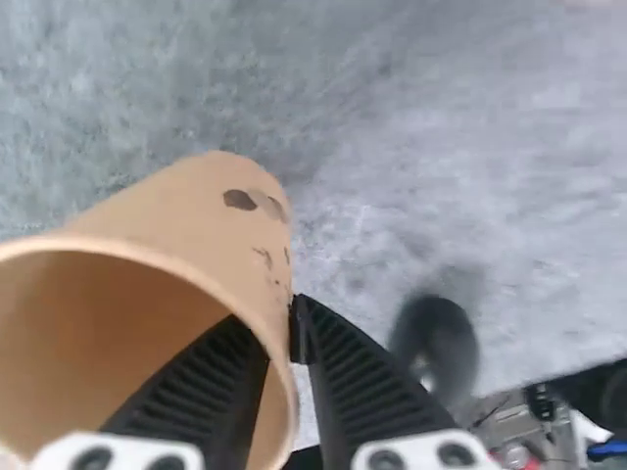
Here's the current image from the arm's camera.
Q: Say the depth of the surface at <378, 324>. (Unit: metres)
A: I'd say 0.227 metres.
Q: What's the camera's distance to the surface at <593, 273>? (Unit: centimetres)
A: I'd estimate 22.2 centimetres.
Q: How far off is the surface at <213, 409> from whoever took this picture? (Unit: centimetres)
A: It's roughly 8.7 centimetres from the lens.
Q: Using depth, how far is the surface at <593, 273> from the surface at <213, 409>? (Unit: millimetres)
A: Somewhere around 207 millimetres.
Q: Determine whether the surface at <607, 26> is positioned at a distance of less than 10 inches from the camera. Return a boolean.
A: True
